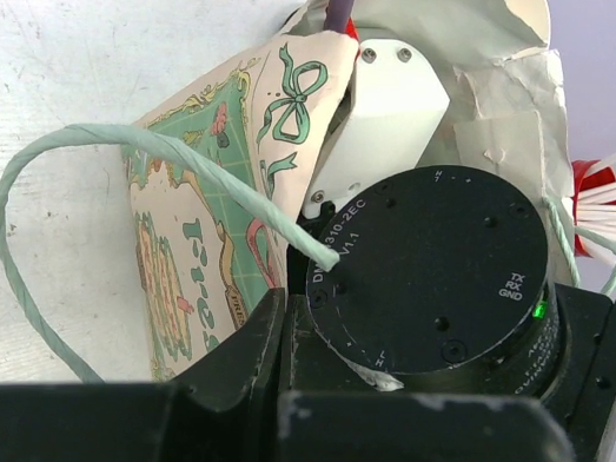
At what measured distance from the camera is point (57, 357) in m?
0.32

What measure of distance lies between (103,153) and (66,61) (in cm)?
6.5

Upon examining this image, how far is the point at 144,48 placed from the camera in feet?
1.15

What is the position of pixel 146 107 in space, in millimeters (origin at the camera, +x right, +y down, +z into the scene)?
(-123, -93, 353)

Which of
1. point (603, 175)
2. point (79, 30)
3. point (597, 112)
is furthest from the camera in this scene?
point (597, 112)

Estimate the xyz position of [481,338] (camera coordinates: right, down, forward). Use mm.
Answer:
(43, 27, 113)

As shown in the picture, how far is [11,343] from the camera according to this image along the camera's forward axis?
0.30 metres

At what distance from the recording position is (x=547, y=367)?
0.13 m

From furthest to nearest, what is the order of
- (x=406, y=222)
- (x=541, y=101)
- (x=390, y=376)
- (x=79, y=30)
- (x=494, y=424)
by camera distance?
(x=79, y=30)
(x=541, y=101)
(x=406, y=222)
(x=390, y=376)
(x=494, y=424)

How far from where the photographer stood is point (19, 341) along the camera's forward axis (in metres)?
0.31

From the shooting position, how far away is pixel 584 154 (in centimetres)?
64.2

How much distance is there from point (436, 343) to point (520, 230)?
0.04 m

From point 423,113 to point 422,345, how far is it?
0.325 ft

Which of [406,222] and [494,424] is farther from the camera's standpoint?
[406,222]

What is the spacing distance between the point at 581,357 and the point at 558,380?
0.46 inches

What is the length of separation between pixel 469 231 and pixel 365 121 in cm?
6.4

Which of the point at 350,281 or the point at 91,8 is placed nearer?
the point at 350,281

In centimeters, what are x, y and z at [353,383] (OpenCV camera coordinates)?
(0.8, 2.6, 7.8)

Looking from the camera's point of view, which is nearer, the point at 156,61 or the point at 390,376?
the point at 390,376

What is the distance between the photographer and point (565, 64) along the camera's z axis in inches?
25.49

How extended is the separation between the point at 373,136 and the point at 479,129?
0.05 metres

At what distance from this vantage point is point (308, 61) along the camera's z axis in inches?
6.01

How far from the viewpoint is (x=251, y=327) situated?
4.26 inches
